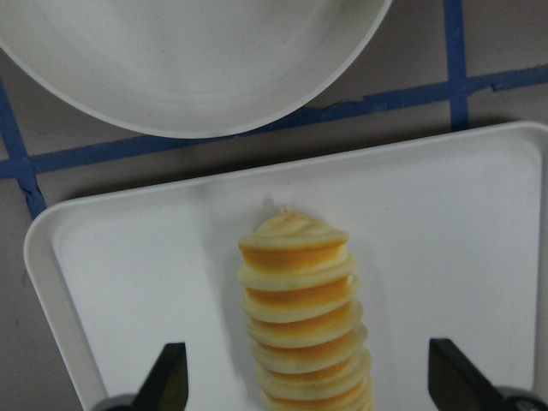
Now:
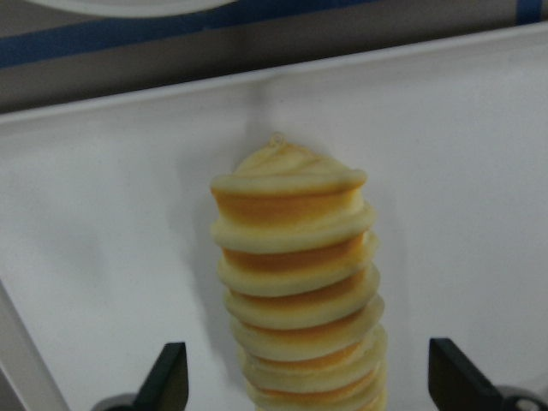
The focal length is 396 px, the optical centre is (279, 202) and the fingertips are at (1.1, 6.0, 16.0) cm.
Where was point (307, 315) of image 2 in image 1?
[308, 337]
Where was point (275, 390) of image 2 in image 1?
[285, 399]
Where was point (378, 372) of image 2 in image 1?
[365, 385]
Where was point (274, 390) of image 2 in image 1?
[284, 399]
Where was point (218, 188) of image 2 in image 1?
[244, 245]
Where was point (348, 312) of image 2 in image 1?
[338, 335]
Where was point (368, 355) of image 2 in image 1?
[356, 371]
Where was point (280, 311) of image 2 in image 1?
[288, 334]
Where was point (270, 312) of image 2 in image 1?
[281, 335]
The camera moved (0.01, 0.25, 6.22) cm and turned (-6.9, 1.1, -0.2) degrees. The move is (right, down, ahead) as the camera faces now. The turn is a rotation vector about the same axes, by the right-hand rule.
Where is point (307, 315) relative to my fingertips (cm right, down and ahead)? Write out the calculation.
Same point in image 1: (308, 337)
Lens distortion: small
With the camera's turn undone = (308, 337) rotated by (6.9, -1.1, 0.2) degrees = (299, 286)
Shift in y = 286 - 315 = -29 px
Pixels from centre = 286 - 202 = 84 px
Depth = (focal length × move down - pixels from centre × move ahead) / shift = (396 × 0.25 - 84 × 6.22) / (-29) = (99 - 522.48) / (-29) = -423.48 / (-29) = 14.6 cm
Right of the camera = (x - centre x) × depth / focal length = (307 - 279) × 14.6 / 396 = 1.0 cm
Down from the camera = (y - centre y) × depth / focal length = (315 - 202) × 14.6 / 396 = 4.2 cm
Offset = (right, down, depth) - fingertips = (1.0, 4.2, 14.6) - (1.1, 6.0, 16.0) = (-0.1, -1.8, -1.4) cm
Would closing now pinch that exact spot? no
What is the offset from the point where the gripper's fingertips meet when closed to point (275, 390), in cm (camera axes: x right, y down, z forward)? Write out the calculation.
Same point in image 1: (285, 399)
Lens distortion: small
With the camera's turn undone = (285, 399) rotated by (6.9, -1.1, 0.2) degrees = (277, 343)
Shift in y = 343 - 390 = -47 px
Pixels from centre = 343 - 202 = 141 px
Depth = (focal length × move down - pixels from centre × move ahead) / shift = (396 × 0.25 - 141 × 6.22) / (-47) = (99 - 877.02) / (-47) = -778.02 / (-47) = 16.6 cm
Right of the camera = (x - centre x) × depth / focal length = (275 - 279) × 16.6 / 396 = -0.2 cm
Down from the camera = (y - centre y) × depth / focal length = (390 - 202) × 16.6 / 396 = 7.9 cm
Offset = (right, down, depth) - fingertips = (-0.2, 7.9, 16.6) - (1.1, 6.0, 16.0) = (-1.3, 1.9, 0.6) cm
Would closing now pinch that exact spot? no
